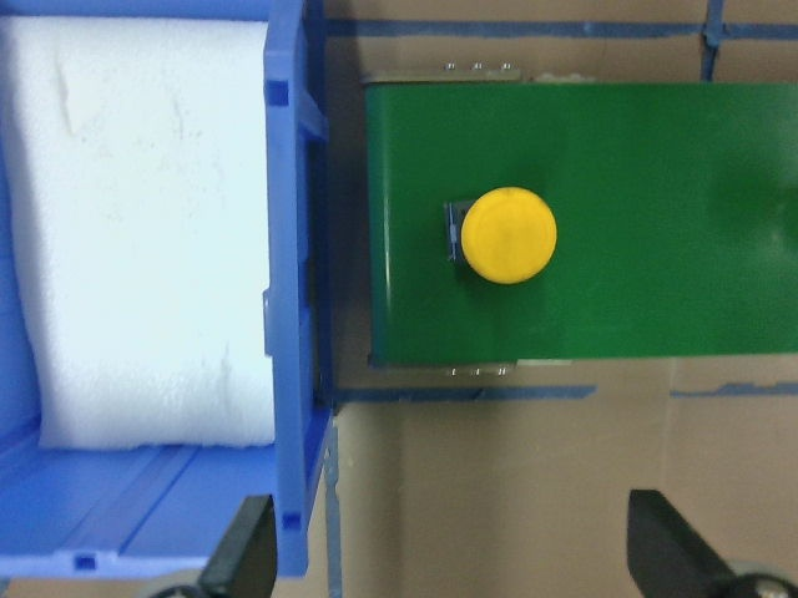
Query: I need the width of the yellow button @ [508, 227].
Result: 44 millimeters or so.
